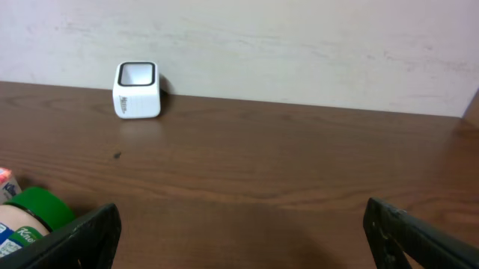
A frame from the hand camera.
[request] How far should I advance the hand so its fingertips are level with the package at (12,185), in cm?
[reply] 15.0
[request] Relative to my gripper, is the package at (12,185) on the left or the right?
[reply] left
